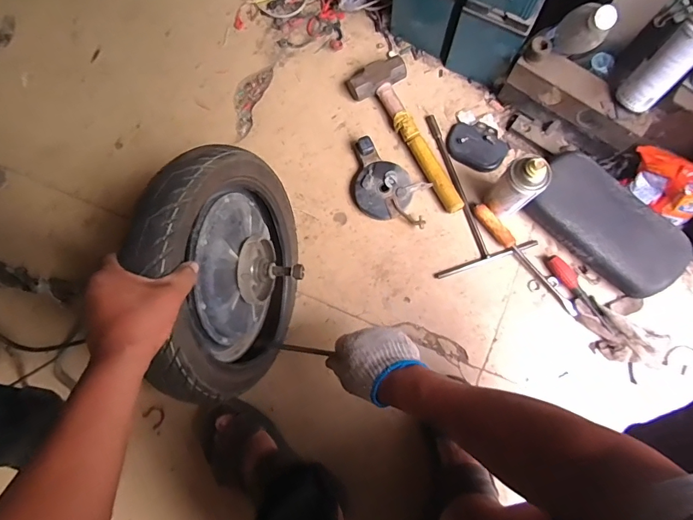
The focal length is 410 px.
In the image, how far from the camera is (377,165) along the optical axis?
785mm

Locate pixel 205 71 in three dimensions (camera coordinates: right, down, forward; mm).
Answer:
(-292, -391, 866)

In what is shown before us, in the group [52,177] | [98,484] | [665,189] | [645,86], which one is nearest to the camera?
[98,484]

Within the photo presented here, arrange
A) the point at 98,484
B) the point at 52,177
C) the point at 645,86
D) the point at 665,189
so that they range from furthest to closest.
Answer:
the point at 52,177 → the point at 665,189 → the point at 645,86 → the point at 98,484

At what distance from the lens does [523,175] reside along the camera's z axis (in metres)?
0.637

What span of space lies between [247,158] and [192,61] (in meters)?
0.459

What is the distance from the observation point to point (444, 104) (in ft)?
2.743

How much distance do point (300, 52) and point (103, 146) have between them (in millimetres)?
448

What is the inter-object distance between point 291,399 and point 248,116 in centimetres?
56.6

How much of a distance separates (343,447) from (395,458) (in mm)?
101

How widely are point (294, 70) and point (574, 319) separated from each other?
732mm

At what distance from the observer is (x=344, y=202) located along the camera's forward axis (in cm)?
79.7

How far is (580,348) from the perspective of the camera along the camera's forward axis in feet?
2.440

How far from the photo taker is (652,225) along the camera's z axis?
0.724 metres

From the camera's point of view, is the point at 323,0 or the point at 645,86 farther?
the point at 323,0

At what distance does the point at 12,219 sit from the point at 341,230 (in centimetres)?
63.4

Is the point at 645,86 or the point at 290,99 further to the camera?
the point at 290,99

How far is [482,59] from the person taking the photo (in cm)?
80.9

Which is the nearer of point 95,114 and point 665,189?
point 665,189

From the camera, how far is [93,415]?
33.2 centimetres

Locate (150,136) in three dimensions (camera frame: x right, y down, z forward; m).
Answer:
(-0.396, -0.251, 0.847)

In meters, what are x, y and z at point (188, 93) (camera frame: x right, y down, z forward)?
(-0.325, -0.344, 0.858)

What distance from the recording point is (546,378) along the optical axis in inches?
29.20
